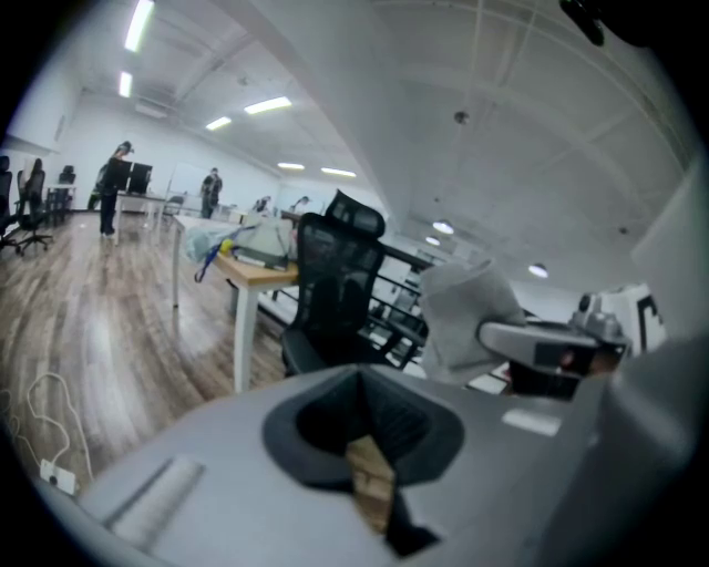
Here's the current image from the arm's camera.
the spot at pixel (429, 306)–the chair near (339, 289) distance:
64.0 centimeters
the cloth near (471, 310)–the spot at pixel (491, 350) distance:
4.4 centimeters
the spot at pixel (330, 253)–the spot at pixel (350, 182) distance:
538.0 centimeters
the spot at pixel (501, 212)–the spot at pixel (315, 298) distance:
519.0 centimeters
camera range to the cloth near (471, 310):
13.7 centimeters
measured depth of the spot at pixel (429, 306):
16.3 centimeters
